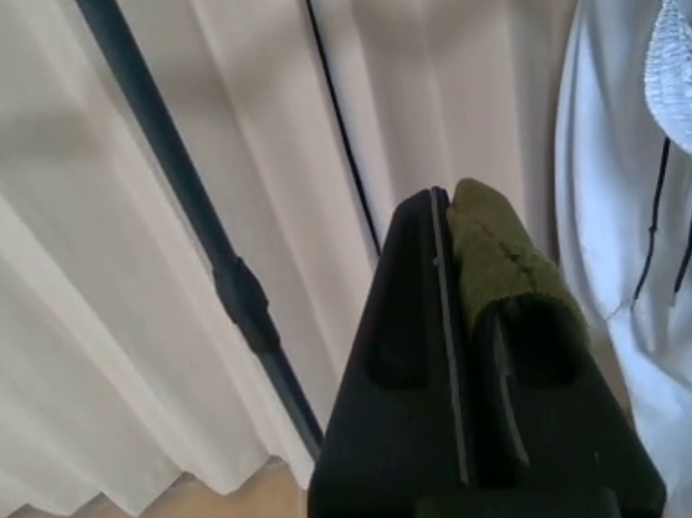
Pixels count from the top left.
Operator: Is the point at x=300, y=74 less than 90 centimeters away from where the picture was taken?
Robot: Yes
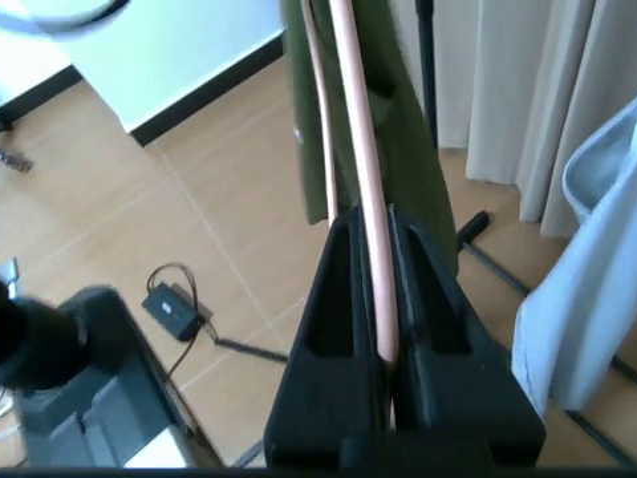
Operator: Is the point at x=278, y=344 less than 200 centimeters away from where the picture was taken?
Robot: Yes
